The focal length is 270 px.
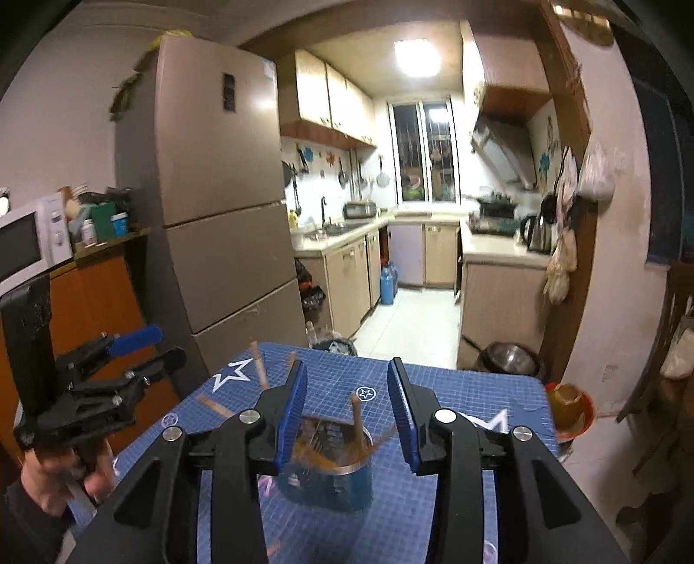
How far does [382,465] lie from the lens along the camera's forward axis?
1.167ft

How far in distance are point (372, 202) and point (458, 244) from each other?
42.29 inches

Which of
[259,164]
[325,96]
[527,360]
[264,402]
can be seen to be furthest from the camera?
[325,96]

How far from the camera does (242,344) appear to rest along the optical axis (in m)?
0.925

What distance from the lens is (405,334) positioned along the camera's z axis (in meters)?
2.086

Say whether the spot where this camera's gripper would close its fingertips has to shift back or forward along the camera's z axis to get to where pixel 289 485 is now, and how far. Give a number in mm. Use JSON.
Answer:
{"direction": "forward", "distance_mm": 150}

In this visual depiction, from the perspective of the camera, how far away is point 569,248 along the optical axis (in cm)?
82.1

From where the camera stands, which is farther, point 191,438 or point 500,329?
point 500,329

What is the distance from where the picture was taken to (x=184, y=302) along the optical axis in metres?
0.715

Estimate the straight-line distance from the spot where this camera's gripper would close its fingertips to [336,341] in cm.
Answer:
151.9

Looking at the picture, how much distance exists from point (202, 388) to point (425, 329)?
1.848 m

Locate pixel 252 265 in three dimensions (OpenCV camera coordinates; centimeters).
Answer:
(-34.8, -11.1, 95.1)

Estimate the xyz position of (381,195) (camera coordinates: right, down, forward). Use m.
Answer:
(0.433, -1.227, 3.088)

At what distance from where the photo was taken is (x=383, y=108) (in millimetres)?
2643

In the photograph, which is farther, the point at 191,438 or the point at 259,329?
the point at 259,329

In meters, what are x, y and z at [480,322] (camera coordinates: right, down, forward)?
(0.732, 0.145, 1.319)

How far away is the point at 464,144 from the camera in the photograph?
8.271 ft

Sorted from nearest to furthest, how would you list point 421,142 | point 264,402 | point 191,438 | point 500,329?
point 191,438 < point 264,402 < point 500,329 < point 421,142

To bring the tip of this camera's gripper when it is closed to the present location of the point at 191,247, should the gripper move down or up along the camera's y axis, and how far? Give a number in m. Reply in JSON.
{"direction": "up", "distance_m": 0.185}

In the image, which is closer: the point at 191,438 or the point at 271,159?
the point at 191,438

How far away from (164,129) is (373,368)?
89.0cm

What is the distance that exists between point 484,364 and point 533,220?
0.804m

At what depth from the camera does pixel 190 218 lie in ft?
2.273

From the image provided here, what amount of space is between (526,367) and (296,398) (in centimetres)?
140.9

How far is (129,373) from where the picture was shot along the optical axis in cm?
13.5

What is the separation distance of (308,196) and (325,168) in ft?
1.574

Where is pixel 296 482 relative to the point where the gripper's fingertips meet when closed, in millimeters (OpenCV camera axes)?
(-63, 194, 137)
